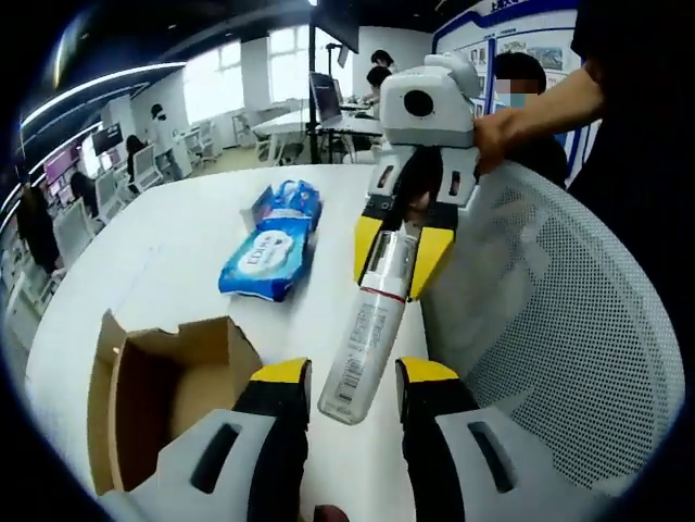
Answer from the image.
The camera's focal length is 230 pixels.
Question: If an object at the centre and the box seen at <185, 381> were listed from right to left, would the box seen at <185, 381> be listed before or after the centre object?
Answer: after

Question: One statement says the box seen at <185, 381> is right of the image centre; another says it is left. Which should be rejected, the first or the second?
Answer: the first

